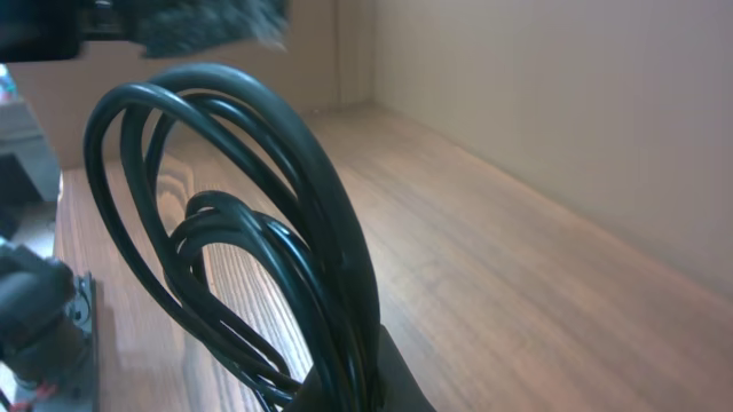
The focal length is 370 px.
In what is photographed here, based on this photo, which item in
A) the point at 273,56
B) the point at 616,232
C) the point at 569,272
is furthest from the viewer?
the point at 273,56

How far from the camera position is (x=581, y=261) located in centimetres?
56.6

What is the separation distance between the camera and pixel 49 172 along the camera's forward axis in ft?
6.171

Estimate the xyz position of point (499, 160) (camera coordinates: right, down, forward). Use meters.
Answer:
(0.290, -0.094, 0.784)

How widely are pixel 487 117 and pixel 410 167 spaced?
0.624 feet

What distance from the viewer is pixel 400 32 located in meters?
0.911

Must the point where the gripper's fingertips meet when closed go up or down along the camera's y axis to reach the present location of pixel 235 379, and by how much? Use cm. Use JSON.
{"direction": "down", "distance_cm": 16.2}

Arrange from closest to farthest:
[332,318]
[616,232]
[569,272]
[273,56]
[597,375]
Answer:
[332,318]
[597,375]
[569,272]
[616,232]
[273,56]

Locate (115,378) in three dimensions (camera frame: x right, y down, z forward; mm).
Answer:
(-284, 199, 421)

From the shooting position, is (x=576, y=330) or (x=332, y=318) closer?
(x=332, y=318)

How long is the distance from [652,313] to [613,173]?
224 millimetres

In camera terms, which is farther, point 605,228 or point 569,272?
point 605,228

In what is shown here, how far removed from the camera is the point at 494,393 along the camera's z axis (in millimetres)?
405

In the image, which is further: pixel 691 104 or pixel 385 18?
pixel 385 18

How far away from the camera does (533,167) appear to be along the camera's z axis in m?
0.721

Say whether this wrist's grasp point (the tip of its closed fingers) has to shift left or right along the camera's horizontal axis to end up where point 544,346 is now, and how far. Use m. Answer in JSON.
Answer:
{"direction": "right", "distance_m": 0.223}

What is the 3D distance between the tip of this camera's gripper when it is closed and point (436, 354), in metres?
0.387

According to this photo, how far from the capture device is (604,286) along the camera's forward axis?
0.526m

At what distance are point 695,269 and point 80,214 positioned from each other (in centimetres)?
100.8

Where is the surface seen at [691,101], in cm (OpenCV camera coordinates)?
(43.2, -13.7, 48.4)

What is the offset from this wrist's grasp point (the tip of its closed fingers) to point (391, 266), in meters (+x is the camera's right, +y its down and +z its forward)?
(0.043, 0.057, 0.466)

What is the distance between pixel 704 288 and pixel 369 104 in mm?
835

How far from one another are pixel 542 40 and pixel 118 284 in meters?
0.772

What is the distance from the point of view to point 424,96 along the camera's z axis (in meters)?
0.916

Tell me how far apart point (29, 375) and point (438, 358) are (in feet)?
1.392

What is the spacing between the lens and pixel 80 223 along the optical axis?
643 millimetres

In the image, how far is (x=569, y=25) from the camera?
1.903 ft
